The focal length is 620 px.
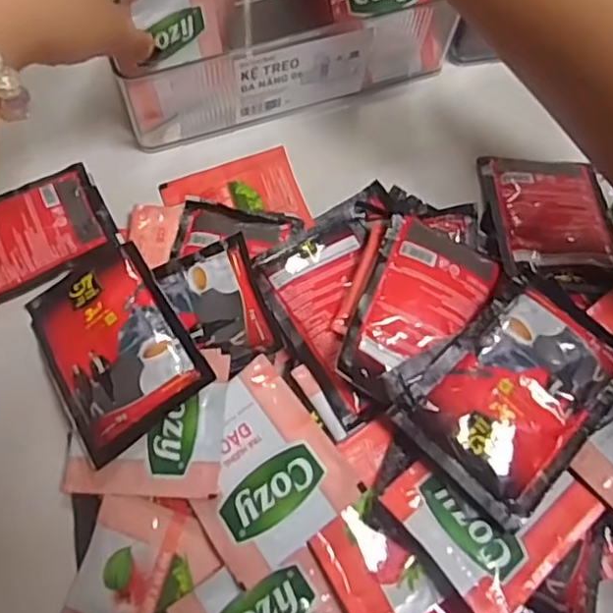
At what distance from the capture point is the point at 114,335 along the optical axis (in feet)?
0.97

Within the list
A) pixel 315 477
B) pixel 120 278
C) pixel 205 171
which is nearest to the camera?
pixel 315 477

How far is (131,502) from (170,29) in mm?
243

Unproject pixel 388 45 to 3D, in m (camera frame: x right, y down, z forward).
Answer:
(0.050, -0.162, 0.374)

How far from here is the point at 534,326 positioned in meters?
0.30

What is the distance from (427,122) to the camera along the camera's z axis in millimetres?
388

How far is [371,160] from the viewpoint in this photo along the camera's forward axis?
37.1 cm

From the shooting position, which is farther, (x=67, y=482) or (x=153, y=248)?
(x=153, y=248)

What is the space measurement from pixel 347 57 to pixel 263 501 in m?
0.24

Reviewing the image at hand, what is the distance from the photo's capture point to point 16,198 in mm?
335

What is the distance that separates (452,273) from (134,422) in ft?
0.55

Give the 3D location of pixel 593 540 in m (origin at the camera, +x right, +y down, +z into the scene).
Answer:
(0.124, 0.100, 0.288)

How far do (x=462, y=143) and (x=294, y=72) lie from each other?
0.11 meters

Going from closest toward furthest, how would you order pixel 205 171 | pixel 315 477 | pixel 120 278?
pixel 315 477, pixel 120 278, pixel 205 171

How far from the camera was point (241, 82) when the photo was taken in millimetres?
337

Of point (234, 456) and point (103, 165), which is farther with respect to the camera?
point (103, 165)

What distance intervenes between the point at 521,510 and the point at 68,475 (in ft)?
0.65

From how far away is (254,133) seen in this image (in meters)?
0.37

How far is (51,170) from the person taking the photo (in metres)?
0.35

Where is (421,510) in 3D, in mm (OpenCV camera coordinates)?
(48, 85, 275)

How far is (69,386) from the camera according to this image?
293 mm

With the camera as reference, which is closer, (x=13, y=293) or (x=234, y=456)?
(x=234, y=456)

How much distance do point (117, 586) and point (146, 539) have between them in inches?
0.84
